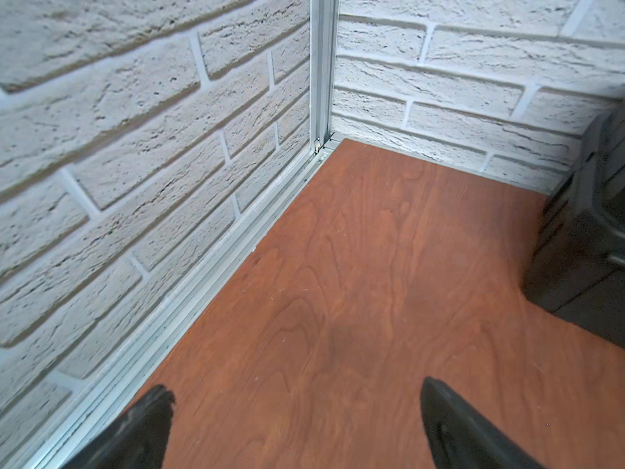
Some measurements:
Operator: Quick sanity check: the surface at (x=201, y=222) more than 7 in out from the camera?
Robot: yes
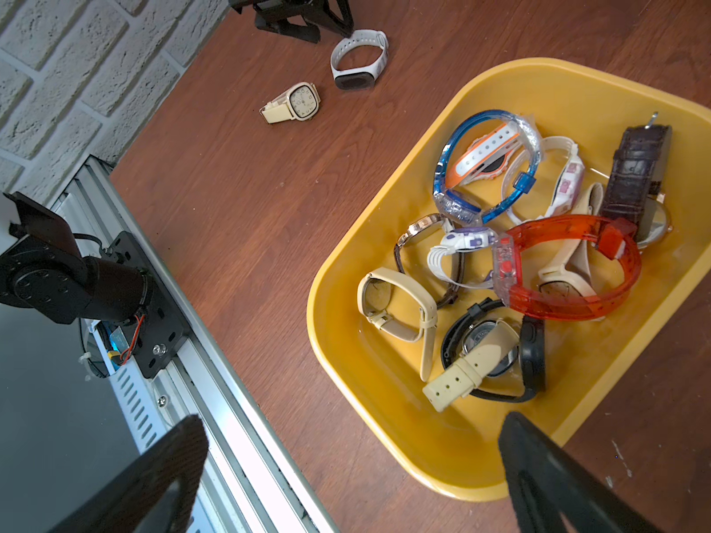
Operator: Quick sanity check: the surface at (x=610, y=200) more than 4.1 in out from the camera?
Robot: yes
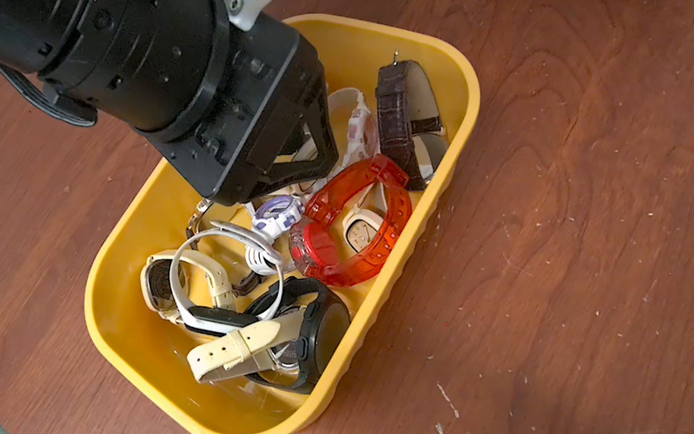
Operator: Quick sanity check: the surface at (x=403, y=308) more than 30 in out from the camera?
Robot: no
